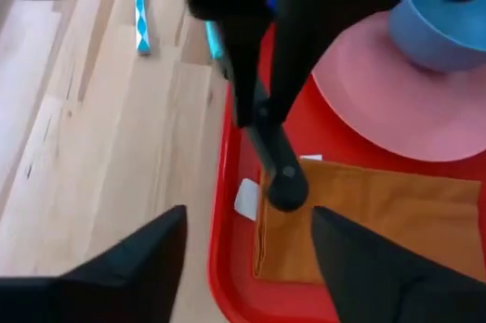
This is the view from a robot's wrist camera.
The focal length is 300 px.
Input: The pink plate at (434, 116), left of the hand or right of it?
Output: Right
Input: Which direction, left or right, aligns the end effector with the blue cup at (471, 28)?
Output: Right
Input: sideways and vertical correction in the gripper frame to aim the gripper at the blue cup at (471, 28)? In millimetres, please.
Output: Right: 290 millimetres; up: 94 millimetres
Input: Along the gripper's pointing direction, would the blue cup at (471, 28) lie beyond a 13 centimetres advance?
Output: Yes
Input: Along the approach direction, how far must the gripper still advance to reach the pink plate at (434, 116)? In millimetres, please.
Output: About 256 millimetres
